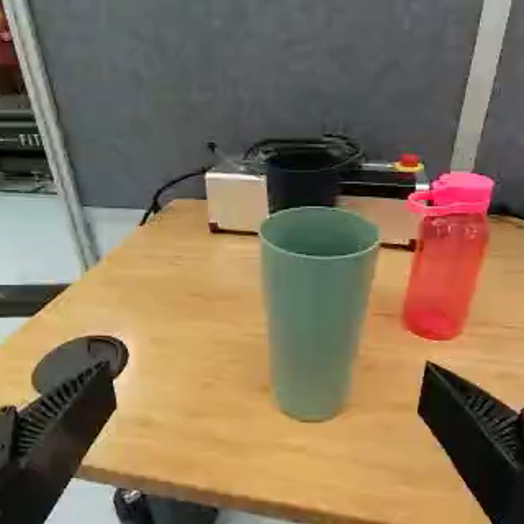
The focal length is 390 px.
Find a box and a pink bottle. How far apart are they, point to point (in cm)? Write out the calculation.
Box: at (236, 200), depth ≈ 64.5 cm
Pink bottle: at (449, 267), depth ≈ 38.6 cm
Offset across the image ≈ 26.2 cm
Depth offset = 64.5 - 38.6 = 25.9 cm
Distance = √(offset across the image² + depth offset²) = √(26.2² + 25.9²) = 36.8 cm
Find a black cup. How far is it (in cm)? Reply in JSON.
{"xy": [302, 179], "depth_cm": 41.8}
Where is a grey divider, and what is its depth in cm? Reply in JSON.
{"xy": [254, 36], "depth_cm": 69.3}
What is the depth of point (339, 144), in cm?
70.0
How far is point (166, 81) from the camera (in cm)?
76.3
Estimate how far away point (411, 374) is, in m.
0.387
